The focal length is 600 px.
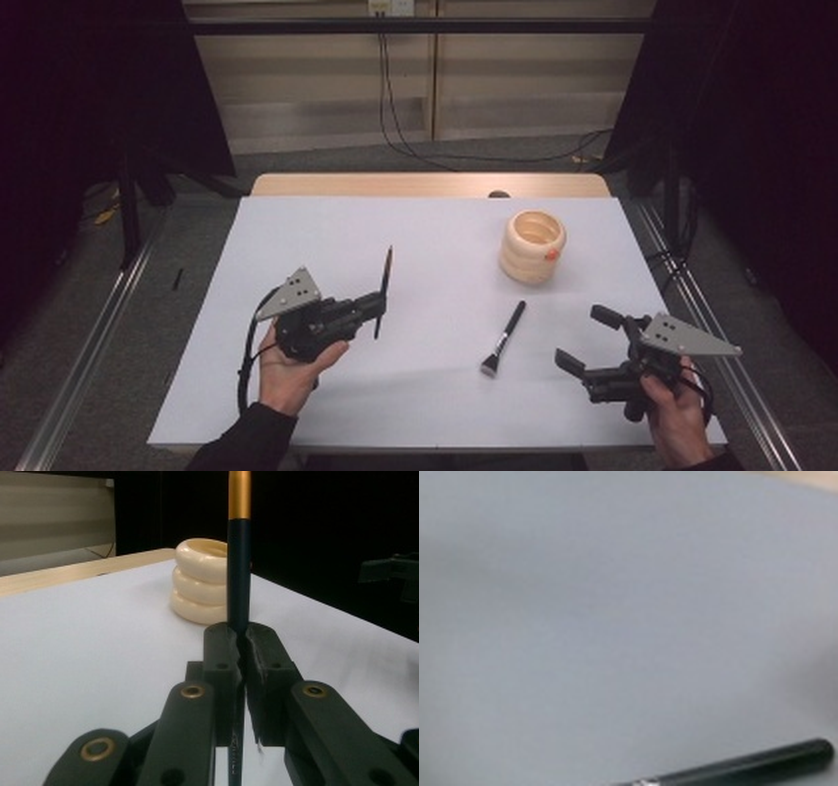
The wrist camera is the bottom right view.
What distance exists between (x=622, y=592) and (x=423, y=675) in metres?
0.131

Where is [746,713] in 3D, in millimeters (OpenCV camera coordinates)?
(53, 39, 277)

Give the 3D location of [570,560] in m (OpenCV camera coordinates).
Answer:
(-0.041, -0.048, 0.413)

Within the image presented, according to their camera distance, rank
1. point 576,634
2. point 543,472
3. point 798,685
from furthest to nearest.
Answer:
point 543,472, point 576,634, point 798,685

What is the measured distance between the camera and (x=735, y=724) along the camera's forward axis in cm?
27.1

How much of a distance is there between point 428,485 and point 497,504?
0.100 meters

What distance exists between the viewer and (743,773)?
237mm

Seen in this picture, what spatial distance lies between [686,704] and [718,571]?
0.431 feet

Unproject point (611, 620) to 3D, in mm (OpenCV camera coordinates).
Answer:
(-10, -5, 349)

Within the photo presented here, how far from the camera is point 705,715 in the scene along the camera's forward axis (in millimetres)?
277

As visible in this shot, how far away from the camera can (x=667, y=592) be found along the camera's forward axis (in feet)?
1.216

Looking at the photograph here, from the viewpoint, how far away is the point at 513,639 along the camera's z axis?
1.104ft

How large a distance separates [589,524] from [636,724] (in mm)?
226

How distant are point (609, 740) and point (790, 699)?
3.42 inches

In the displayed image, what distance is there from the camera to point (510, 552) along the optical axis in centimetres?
43.0

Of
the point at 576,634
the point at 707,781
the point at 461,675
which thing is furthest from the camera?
the point at 576,634

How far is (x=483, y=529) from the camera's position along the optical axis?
1.534 feet

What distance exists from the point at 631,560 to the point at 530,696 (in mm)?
148

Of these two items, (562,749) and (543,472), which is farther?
(543,472)

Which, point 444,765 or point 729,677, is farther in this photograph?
point 729,677

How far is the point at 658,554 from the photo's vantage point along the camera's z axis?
41.3cm

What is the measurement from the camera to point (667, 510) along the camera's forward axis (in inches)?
18.69

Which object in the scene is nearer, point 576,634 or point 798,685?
point 798,685
